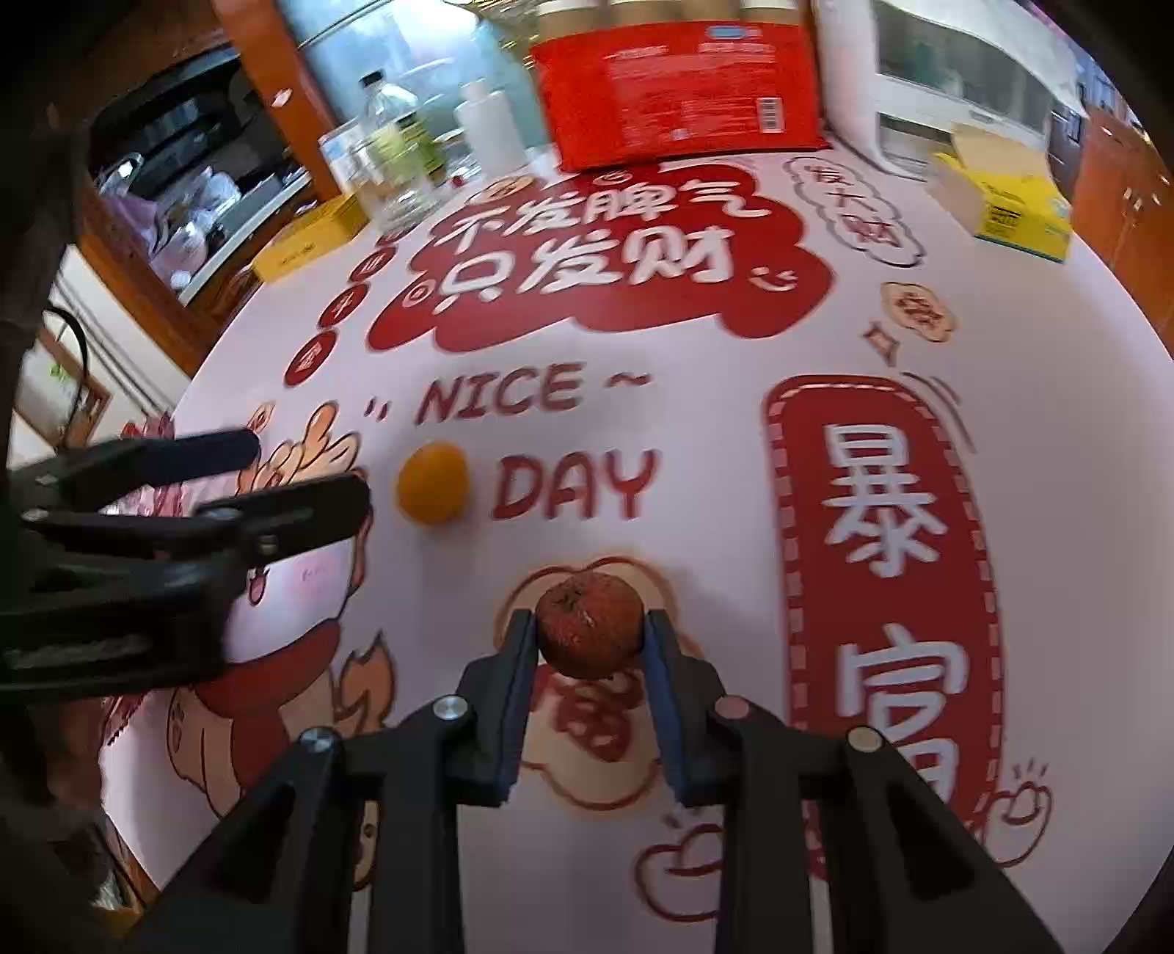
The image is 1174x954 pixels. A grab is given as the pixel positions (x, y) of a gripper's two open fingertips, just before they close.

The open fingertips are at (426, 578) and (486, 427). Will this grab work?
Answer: Yes

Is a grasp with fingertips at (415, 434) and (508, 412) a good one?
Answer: No

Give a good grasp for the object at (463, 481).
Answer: [[400, 541], [489, 450]]

